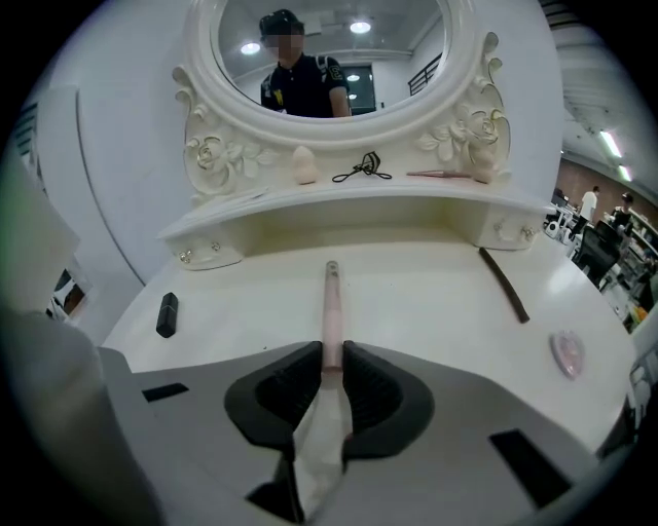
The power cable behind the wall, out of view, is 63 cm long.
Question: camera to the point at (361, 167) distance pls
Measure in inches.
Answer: 8.9in

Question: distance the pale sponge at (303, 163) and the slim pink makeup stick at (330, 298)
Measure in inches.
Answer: 8.0in

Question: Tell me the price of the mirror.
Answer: I can't tell the mirror's price from a photo.

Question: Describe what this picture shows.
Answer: A gripper holds a slim pink item over a white vanity table with an ornate mirror and a few small items on it, with an office-like room in the background.

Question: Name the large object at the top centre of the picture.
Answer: It is a mirror in an ornate white frame.

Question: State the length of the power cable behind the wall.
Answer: The power cable behind the wall is 63 cm long.

